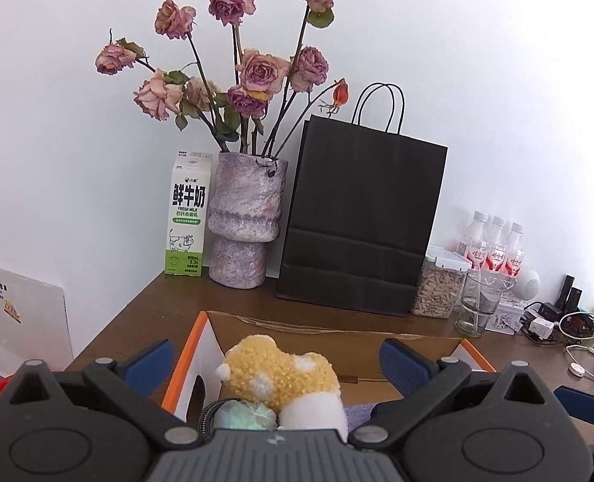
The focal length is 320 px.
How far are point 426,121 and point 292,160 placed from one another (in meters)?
0.297

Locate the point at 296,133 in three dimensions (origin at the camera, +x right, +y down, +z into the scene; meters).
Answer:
(0.000, -0.207, 0.600)

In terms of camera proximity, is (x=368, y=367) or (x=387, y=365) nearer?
(x=387, y=365)

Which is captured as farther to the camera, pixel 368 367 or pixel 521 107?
pixel 521 107

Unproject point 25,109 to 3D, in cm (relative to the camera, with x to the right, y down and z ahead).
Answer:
(-71.2, -37.3, 58.1)

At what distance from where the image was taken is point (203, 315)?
0.320 metres

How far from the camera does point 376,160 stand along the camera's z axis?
0.534 metres

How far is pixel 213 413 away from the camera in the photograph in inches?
9.00

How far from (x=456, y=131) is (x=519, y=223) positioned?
0.276 m

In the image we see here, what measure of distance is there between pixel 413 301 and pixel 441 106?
41.3cm

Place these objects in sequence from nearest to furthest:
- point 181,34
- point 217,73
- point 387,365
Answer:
point 387,365 → point 181,34 → point 217,73

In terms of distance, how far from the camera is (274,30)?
1.850 ft

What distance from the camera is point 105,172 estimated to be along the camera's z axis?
24.88 inches

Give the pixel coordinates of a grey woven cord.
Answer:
(206,417)

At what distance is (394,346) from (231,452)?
0.089 meters

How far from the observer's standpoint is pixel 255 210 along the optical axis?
1.747ft

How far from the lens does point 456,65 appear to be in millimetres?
576

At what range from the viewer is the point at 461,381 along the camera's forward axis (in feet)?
0.260
